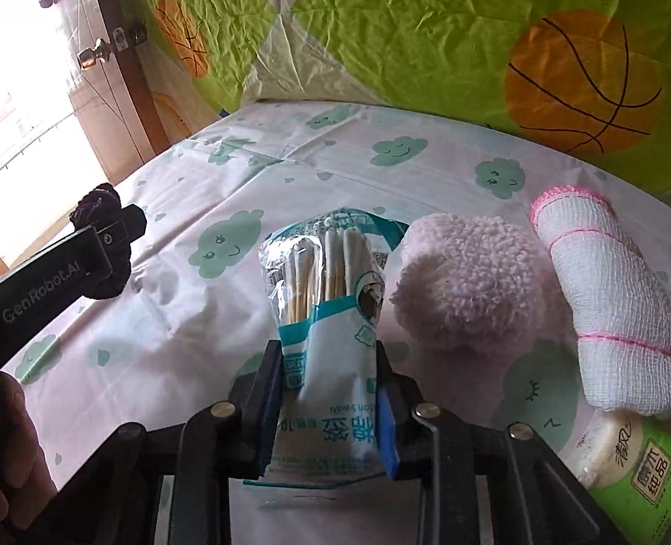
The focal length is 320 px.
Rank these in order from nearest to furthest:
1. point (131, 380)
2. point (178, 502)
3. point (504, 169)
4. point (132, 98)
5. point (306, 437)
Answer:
point (178, 502) → point (306, 437) → point (131, 380) → point (504, 169) → point (132, 98)

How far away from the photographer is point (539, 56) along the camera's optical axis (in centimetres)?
16.9

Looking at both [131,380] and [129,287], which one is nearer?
[131,380]

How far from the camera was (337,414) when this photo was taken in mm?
90

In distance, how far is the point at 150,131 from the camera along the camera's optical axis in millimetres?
555

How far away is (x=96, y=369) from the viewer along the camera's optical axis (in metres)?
0.15

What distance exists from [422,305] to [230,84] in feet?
1.56

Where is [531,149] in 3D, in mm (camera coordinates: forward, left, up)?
(241, -186, 114)

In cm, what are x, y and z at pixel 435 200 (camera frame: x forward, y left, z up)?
(21.3, -7.1, 5.1)

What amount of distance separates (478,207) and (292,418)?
18.3 centimetres

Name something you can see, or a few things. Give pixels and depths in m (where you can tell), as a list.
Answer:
- tissue pack (638, 475)
- scrunchie (100, 210): 0.123 m
- fluffy pink pompom (471, 279): 0.117 m
- rolled white cloth (623, 305)
- sheet (195, 326): 0.163 m

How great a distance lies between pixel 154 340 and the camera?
0.16m

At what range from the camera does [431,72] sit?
0.25 m

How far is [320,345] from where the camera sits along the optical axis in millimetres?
99

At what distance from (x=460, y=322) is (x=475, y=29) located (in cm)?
24.2

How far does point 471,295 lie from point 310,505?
102 millimetres

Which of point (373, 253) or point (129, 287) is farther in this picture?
point (129, 287)

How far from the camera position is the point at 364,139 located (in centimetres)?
29.2
